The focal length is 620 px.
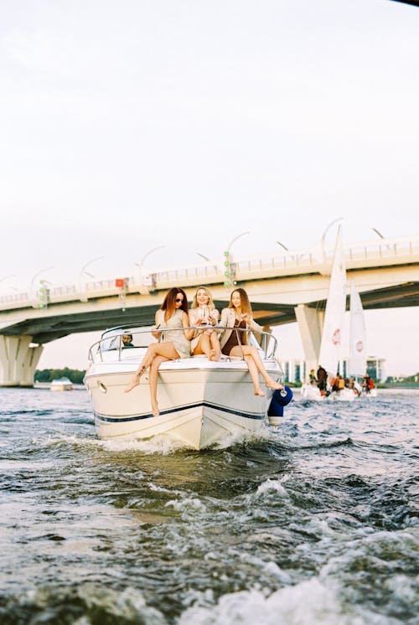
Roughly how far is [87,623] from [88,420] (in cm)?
1405

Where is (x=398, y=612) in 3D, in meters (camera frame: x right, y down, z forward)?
(0.88, 1.39, 2.86)

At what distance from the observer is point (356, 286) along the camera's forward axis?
43.0 meters

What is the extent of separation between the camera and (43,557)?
3.60 meters

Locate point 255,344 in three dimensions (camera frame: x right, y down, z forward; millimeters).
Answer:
(713, 504, 9617)

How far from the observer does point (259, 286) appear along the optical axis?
47719mm

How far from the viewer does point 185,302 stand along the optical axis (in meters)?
8.61

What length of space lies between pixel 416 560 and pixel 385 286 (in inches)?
1577

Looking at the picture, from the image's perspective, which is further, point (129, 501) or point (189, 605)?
point (129, 501)

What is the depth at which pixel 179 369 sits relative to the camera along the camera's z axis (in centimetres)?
780

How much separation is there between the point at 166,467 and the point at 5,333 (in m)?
68.6

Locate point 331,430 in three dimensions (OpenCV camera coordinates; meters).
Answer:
(2.69, 2.60, 13.59)

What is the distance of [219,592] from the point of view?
307cm

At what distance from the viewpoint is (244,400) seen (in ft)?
27.9

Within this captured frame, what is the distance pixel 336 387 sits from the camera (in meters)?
35.2

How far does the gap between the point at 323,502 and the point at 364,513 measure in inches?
18.8

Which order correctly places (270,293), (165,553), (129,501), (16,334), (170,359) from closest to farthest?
(165,553) < (129,501) < (170,359) < (270,293) < (16,334)

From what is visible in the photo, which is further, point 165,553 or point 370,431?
point 370,431

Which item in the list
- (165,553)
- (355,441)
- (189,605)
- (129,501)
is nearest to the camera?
(189,605)

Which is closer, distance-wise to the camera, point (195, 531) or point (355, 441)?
point (195, 531)

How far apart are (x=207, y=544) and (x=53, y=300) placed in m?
56.7

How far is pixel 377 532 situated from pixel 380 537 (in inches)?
6.9

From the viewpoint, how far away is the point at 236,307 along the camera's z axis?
348 inches
